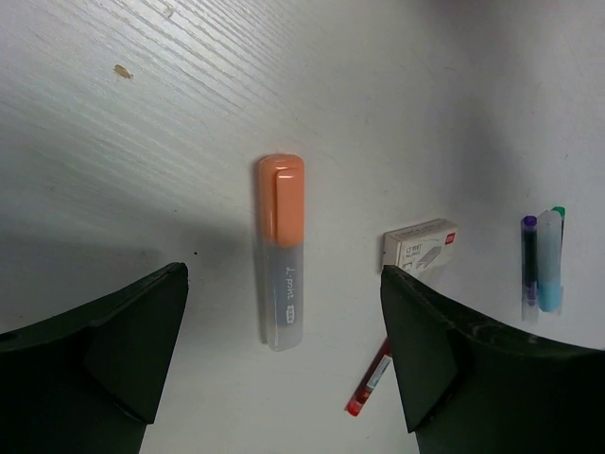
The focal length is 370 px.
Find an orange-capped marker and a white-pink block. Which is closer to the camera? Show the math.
Orange-capped marker: at (280, 255), depth ≈ 19.8 cm
White-pink block: at (423, 243), depth ≈ 24.6 cm
Depths: 19.8 < 24.6
Answer: orange-capped marker
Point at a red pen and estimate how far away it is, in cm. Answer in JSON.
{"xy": [371, 378], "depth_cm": 29.3}
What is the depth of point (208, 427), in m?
0.238
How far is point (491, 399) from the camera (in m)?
0.064
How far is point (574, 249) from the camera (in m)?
0.396
